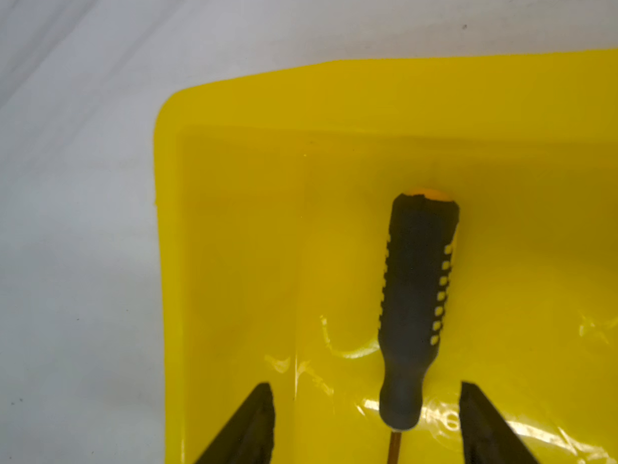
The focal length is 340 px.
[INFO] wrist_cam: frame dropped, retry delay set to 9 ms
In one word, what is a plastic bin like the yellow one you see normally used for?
Storage
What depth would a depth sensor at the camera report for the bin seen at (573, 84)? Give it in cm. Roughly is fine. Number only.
5
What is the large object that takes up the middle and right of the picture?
It is a yellow plastic tray or bin.
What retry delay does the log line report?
9 ms
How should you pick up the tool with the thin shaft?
Grip it gently but firmly around its thick black handle, keeping clear of the thin shaft.
